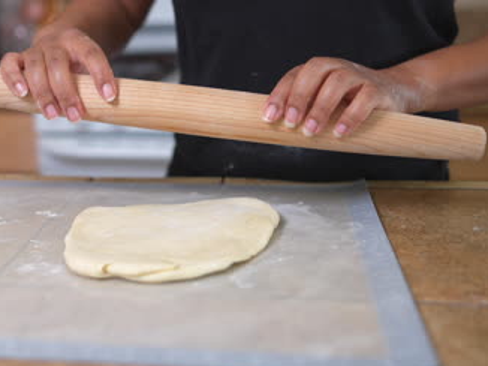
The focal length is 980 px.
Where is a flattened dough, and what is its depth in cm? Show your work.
Position in the image: (168, 239)
Opposite edges: (65, 249), (276, 227)
Span in pixels = sqrt((276 - 65)^2 + (249 - 227)^2) = 212 px
Real span: about 16.2 cm
Depth = focal length * real span / span in pixels = 980 * 16.2 / 212 = 74.9 cm
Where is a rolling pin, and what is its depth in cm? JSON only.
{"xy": [220, 114], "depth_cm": 77.9}
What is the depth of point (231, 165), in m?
0.962
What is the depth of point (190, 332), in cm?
62.6
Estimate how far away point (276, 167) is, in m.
0.934
